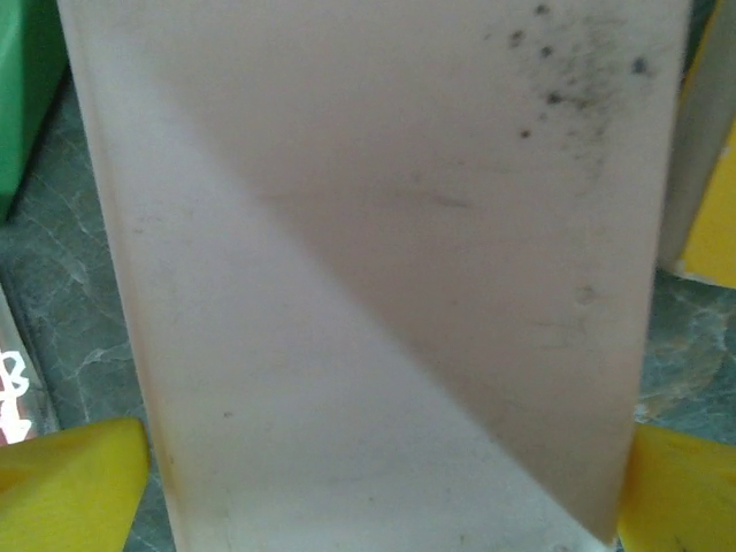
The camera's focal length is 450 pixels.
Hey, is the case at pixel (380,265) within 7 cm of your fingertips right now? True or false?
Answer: true
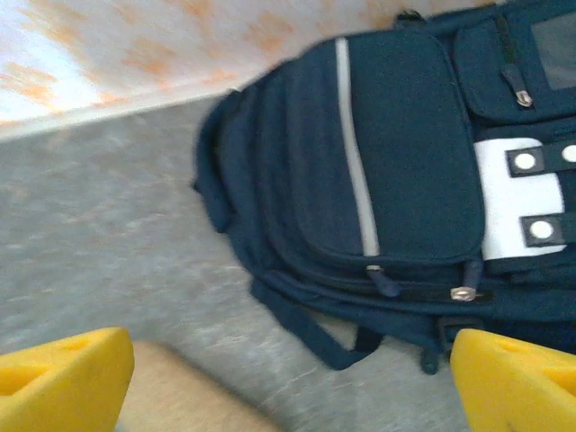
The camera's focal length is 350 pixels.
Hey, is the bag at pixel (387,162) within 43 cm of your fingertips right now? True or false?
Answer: true
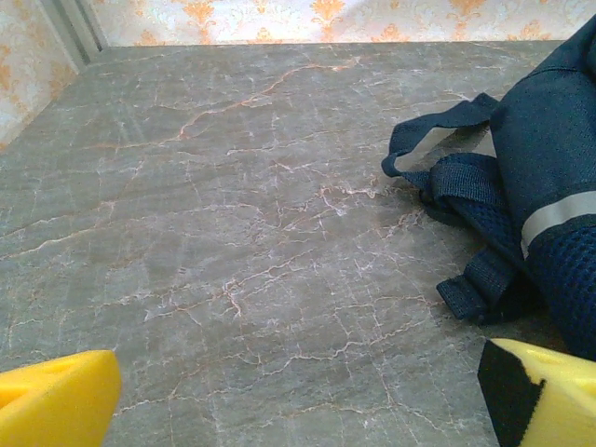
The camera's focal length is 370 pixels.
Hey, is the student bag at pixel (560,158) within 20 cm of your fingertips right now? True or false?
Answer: true
